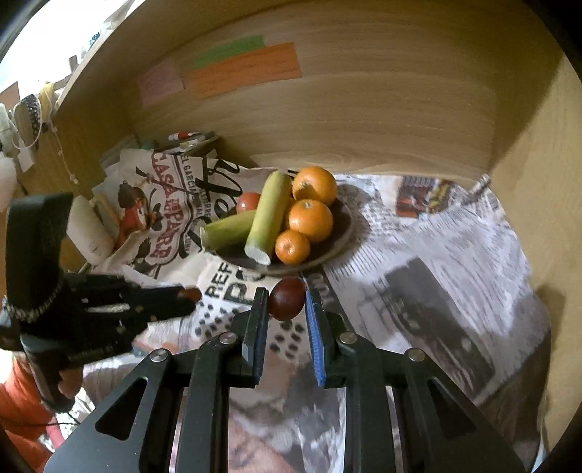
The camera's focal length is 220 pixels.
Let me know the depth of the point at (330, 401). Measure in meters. ~0.143 m
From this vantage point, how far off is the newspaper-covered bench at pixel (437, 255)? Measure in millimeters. ~233 mm
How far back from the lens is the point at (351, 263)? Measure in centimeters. ~25.4 cm
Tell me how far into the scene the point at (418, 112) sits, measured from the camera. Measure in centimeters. ~25.1 cm
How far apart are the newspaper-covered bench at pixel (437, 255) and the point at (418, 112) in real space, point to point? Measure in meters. ~0.209 m
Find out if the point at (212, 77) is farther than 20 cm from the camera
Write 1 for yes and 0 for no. 1
